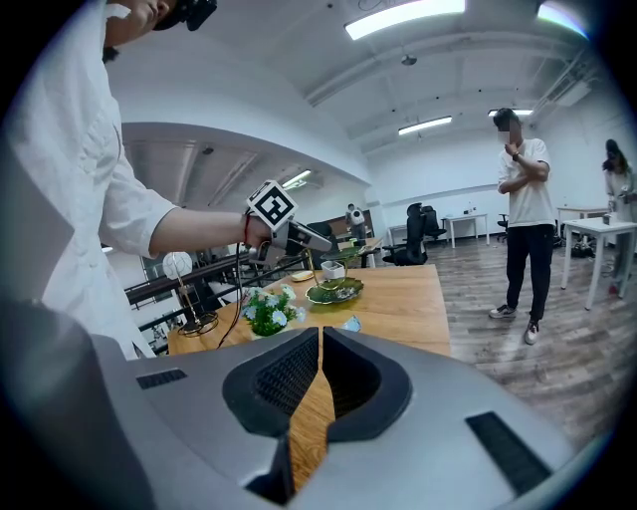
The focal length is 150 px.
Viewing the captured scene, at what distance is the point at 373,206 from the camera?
4.598 metres

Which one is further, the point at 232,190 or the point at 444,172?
the point at 232,190

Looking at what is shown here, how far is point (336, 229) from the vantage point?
18.130ft

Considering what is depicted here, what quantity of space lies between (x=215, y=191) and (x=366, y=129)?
5426 mm

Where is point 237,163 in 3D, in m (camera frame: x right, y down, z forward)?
(-2.327, -2.565, 3.547)

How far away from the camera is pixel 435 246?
361.1cm

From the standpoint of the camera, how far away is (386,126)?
2.776 meters

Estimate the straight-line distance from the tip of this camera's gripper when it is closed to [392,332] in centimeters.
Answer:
34.0

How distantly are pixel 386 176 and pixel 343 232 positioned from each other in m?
2.360

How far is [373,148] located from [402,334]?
500.2cm

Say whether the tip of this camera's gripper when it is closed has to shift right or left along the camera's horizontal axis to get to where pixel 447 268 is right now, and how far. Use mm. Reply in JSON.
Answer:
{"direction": "right", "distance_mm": 2219}

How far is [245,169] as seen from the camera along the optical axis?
381.6 centimetres

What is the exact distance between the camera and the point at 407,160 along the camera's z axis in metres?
3.631

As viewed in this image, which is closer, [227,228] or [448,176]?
[227,228]

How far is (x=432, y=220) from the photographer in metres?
3.580

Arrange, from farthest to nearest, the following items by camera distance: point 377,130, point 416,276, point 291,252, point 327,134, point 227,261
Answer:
point 377,130 > point 327,134 > point 227,261 > point 416,276 > point 291,252

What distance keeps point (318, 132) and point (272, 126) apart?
3.717 feet

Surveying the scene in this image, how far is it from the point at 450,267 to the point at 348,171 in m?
2.732

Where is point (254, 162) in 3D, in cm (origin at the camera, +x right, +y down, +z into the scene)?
(-185.5, -259.7, 366.1)

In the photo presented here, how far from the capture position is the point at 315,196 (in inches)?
227.73

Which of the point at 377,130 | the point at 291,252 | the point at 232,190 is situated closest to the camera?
the point at 291,252

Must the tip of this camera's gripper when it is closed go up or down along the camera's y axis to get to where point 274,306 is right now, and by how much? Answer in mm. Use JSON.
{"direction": "down", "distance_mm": 66}

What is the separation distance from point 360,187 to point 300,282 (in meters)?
4.732

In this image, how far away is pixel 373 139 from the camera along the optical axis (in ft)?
11.468

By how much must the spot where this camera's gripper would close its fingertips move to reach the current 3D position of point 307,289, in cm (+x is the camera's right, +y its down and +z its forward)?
(-6.5, 13.2, 69.5)

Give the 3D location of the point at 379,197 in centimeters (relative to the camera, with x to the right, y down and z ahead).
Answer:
(188.7, -182.5, 444.2)
